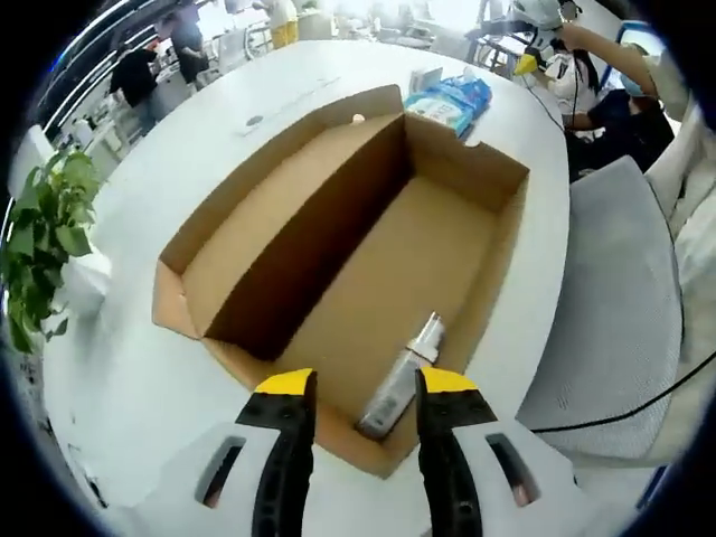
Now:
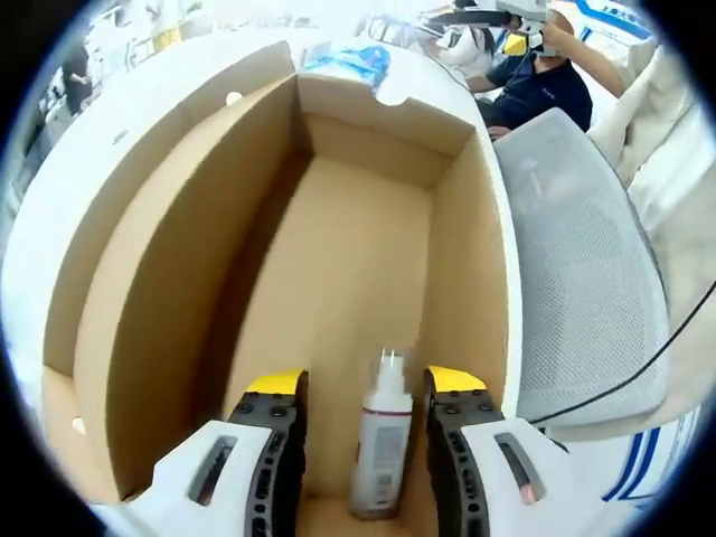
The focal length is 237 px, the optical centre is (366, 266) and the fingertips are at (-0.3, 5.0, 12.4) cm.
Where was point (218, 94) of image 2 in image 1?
[346, 113]
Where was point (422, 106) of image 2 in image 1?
[490, 150]
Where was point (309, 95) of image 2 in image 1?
[412, 129]
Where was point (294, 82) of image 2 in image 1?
[402, 119]
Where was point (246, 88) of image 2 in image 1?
[367, 113]
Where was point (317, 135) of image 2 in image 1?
[417, 157]
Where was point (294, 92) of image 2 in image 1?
[402, 126]
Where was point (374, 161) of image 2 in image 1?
[456, 185]
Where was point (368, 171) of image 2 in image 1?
[451, 192]
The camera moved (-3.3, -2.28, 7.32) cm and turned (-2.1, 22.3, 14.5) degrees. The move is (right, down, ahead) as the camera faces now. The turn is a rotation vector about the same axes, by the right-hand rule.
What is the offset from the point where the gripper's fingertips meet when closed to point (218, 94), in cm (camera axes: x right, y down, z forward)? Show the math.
Same point in image 1: (346, 113)
Lens distortion: too large to triangulate
Estimated depth ≈ 15.0 cm
Right of the camera ≈ -14.4 cm
Down from the camera ≈ -16.8 cm
From the fingertips = (right, down, depth) − fingertips = (-14.4, -16.8, 15.0) − (-0.3, 5.0, 12.4) = (-14.1, -21.8, 2.6) cm
Is that point where the fingertips would close? no
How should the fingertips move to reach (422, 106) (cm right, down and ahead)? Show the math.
Same point in image 1: (490, 150)
Lens distortion: too large to triangulate
Estimated depth ≈ 14.8 cm
Right of the camera ≈ 4.3 cm
Down from the camera ≈ -12.2 cm
From the fingertips = (right, down, depth) − fingertips = (4.3, -12.2, 14.8) − (-0.3, 5.0, 12.4) = (4.6, -17.2, 2.4) cm
Is that point where the fingertips would close? no
